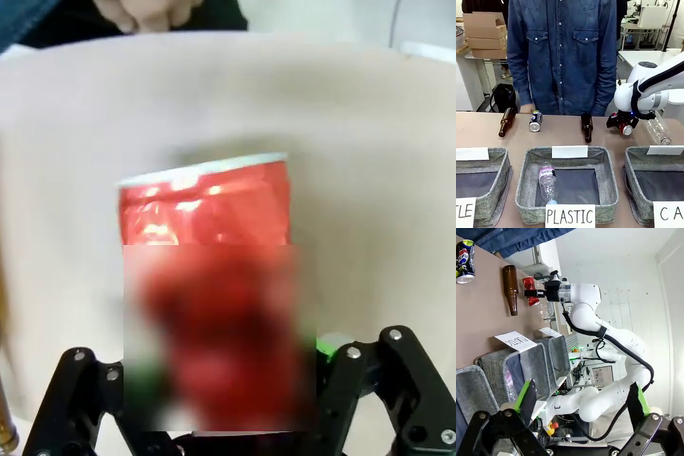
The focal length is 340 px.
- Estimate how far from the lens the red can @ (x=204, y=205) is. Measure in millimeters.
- It's roughly 106 mm from the lens.
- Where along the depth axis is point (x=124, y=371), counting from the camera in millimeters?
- The depth is 99 mm.
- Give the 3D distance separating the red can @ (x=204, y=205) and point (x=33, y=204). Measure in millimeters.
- They're about 97 mm apart.
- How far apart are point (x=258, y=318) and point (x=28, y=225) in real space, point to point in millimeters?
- About 123 mm apart.
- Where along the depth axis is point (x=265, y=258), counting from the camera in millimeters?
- It's roughly 103 mm from the lens.
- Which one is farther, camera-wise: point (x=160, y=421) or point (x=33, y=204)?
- Point (x=33, y=204) is further.
